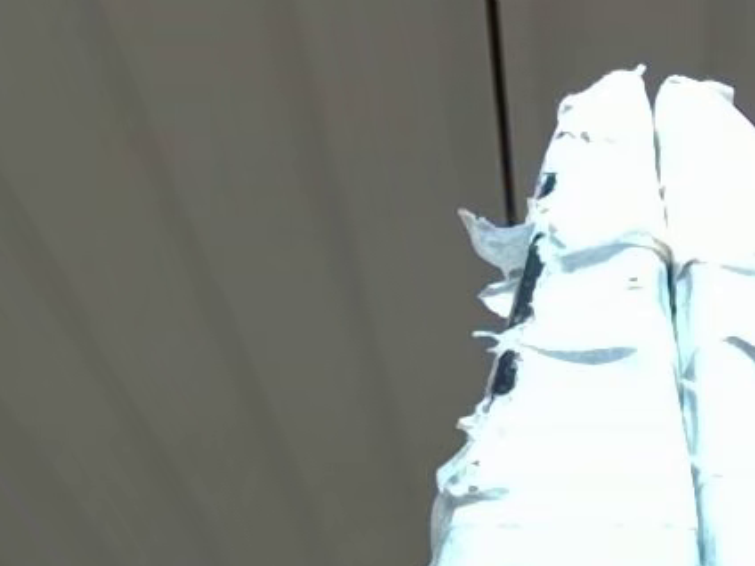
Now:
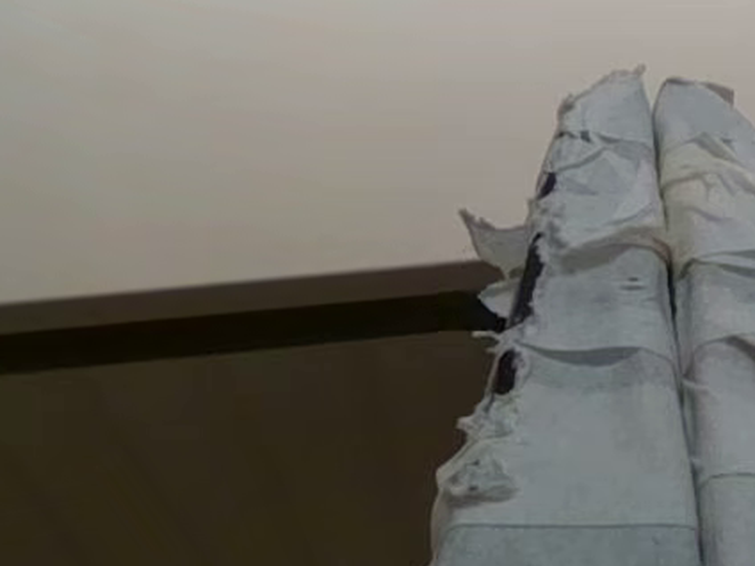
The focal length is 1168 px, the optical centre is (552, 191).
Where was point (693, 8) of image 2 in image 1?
out of view
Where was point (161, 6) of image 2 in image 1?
out of view
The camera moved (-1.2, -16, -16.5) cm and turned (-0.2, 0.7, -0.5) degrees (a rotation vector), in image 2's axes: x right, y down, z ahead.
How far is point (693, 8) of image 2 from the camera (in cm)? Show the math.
In image 1: out of view, so can't triangulate
Estimated depth ≈ 42.9 cm
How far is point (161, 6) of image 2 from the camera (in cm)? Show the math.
In image 1: out of view, so can't triangulate
Estimated depth ≈ 43.8 cm
